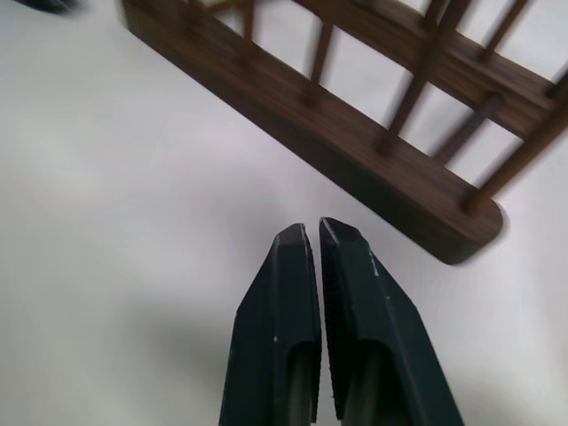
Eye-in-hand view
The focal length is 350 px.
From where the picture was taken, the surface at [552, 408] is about 11.1 centimetres away.
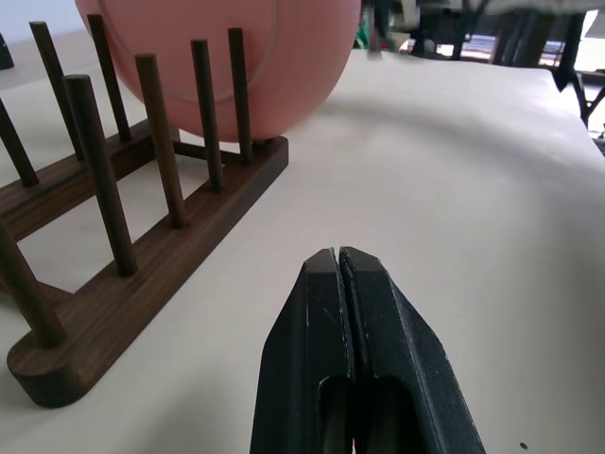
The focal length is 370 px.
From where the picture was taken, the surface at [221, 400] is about 13.3 centimetres away.
